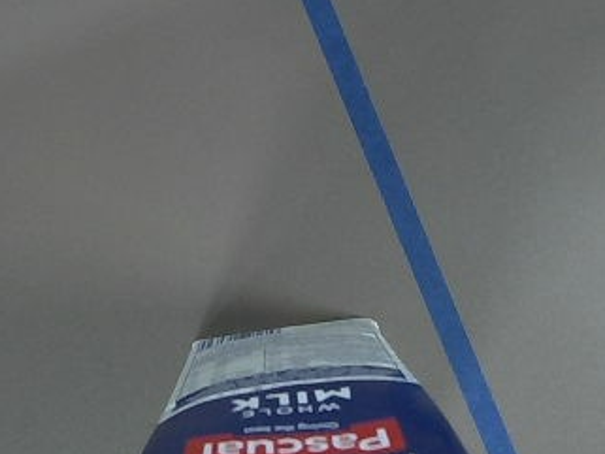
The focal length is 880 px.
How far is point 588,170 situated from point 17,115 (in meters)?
0.226

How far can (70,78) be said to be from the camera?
33.6 cm

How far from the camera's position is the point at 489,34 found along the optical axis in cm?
34.7

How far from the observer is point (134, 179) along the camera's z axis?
0.340 m

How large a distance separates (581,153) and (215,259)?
151 millimetres

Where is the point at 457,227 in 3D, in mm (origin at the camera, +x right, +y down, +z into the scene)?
(61, 0, 351)

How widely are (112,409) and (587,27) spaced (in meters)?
0.241

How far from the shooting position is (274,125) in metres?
0.343

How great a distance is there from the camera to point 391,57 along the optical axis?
0.344m

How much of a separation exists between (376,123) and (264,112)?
1.73 inches

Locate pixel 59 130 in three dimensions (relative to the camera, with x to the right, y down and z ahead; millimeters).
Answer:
(-95, -37, 337)

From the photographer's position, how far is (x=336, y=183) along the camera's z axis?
1.136 feet

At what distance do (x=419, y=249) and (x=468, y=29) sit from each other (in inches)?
3.50

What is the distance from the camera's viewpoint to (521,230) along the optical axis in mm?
353

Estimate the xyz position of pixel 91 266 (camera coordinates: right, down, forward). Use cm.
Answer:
(-8.3, 1.6, 34.1)

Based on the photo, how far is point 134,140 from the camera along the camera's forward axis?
339 millimetres

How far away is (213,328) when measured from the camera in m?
0.347
